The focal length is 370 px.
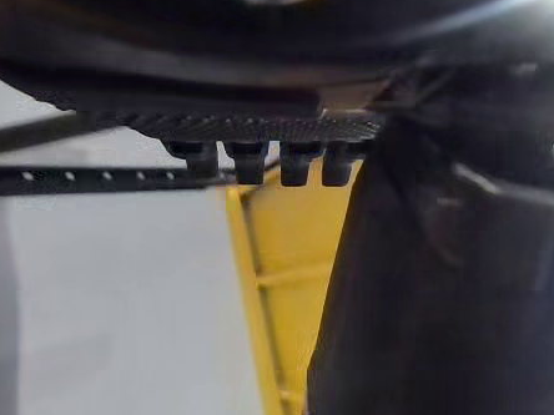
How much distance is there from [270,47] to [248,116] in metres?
0.01

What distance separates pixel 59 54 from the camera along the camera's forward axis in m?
0.04

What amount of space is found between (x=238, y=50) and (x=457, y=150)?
31mm

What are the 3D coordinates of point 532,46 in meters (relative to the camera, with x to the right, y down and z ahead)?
(0.030, -0.019, 0.044)

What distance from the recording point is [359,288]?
0.197 feet

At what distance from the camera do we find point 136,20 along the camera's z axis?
0.04 metres

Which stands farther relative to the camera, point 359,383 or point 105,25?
point 359,383

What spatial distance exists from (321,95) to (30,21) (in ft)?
0.11

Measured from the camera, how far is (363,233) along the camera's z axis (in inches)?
2.31

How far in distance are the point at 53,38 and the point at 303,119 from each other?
0.105 feet

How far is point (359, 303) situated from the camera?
0.06m

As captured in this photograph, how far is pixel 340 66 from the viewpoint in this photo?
0.04 meters

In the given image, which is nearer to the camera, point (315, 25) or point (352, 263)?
point (315, 25)

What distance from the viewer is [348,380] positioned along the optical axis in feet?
0.22

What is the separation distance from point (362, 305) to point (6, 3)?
0.200ft

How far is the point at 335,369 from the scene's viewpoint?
0.07 m

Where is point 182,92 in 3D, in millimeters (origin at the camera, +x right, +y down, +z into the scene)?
(-12, -14, 46)

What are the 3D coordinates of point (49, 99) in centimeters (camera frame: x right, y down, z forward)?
(-3.0, -1.4, 4.9)

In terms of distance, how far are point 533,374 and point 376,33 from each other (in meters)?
0.05

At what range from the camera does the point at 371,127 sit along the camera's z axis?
0.206 ft
